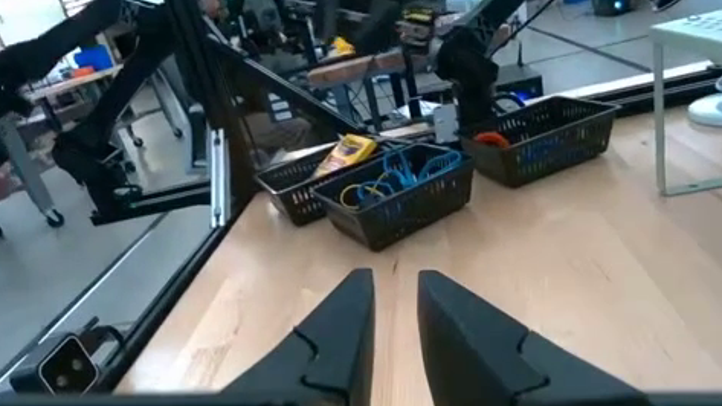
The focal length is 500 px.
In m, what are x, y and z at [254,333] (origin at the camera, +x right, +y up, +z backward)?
(-0.091, -0.111, -0.421)

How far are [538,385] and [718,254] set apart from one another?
1.273 feet

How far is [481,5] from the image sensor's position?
0.651 meters

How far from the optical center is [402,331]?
1.223ft

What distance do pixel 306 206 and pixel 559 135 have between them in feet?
0.962

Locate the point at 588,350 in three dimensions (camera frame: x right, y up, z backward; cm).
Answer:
(14.3, -9.3, -31.2)

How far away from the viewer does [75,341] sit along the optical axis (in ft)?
1.259

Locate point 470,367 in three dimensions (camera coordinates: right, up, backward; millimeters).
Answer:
(16, -24, -73)

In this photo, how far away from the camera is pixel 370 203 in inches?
19.91

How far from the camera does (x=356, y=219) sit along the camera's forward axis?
1.532ft

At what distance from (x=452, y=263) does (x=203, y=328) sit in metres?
0.232

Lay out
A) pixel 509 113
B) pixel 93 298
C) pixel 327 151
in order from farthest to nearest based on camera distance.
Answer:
pixel 93 298 > pixel 327 151 > pixel 509 113

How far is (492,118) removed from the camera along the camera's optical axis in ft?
2.045

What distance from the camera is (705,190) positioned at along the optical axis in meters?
0.449

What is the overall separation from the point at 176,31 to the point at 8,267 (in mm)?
3346

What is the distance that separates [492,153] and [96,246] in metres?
3.224

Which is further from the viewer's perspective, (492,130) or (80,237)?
(80,237)

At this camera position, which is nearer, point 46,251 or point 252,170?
point 252,170

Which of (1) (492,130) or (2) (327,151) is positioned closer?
(1) (492,130)

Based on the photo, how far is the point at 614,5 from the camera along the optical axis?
4.924 metres

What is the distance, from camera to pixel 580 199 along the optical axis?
0.493 m

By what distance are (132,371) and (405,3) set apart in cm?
47.0

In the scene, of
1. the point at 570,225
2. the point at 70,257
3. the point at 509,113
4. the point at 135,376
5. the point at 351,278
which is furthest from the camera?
the point at 70,257
